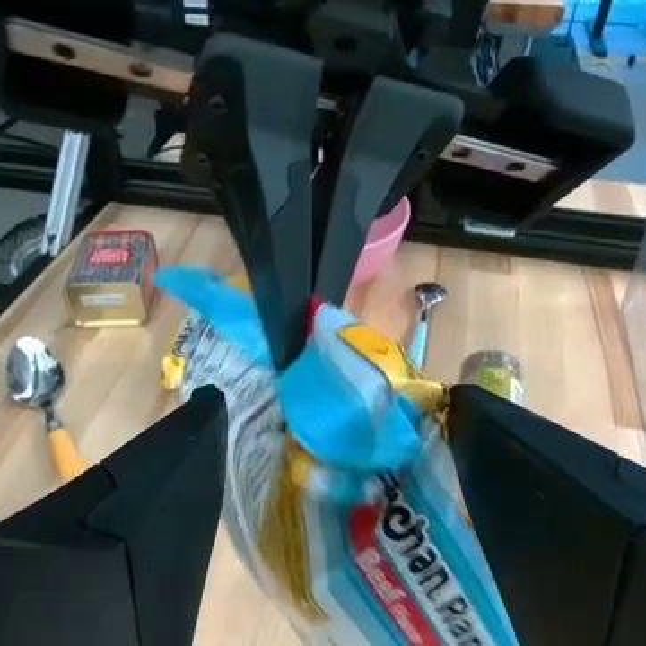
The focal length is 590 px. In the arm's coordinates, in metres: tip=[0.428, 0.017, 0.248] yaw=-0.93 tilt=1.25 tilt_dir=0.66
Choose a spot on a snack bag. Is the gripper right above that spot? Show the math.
Snack bag: pixel (354, 537)
Going straight down, the gripper lands at: (354, 420)
Gap right in the image ≈ -0.001 m
Gap up in the image ≈ -0.013 m
Image right, in the arm's axes = (cos(yaw), sin(yaw)) = (cos(-0.93), sin(-0.93)) = (0.598, -0.802)
Image up, in the arm's axes = (-sin(yaw), cos(yaw)) = (0.802, 0.598)
Move = gap right × image right + gap up × image up = -0.001 × (0.598, -0.802) + (-0.013) × (0.802, 0.598) = (-0.011, -0.007) m
Target = tip + move = (0.428, 0.017) + (-0.011, -0.007) = (0.417, 0.010) m
Distance to move = √((-0.011)² + (-0.007)²) = 0.013 m
Lined up (within 0.02 m)? 0.013 < 0.02, so yes
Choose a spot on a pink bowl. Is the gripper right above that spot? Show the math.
Pink bowl: pixel (381, 253)
Going straight down, the gripper lands at: (354, 420)
Gap right in the image ≈ 0.049 m
Gap up in the image ≈ 0.354 m
Image right, in the arm's axes = (cos(yaw), sin(yaw)) = (cos(-0.93), sin(-0.93)) = (0.598, -0.802)
Image up, in the arm's axes = (-sin(yaw), cos(yaw)) = (0.802, 0.598)
Move = gap right × image right + gap up × image up = 0.049 × (0.598, -0.802) + 0.354 × (0.802, 0.598) = (0.313, 0.172) m
Target = tip + move = (0.428, 0.017) + (0.313, 0.172) = (0.741, 0.189) m
Distance to move = √(0.313² + 0.172²) = 0.357 m
Lined up (within 0.02 m)? 0.357 ≥ 0.02, so no
